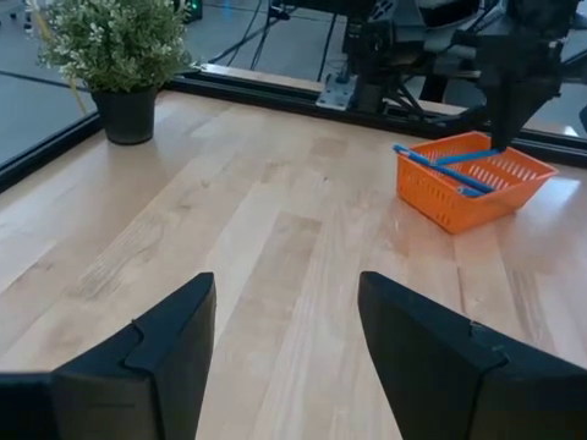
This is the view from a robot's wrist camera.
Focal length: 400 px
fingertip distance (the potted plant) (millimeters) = 413
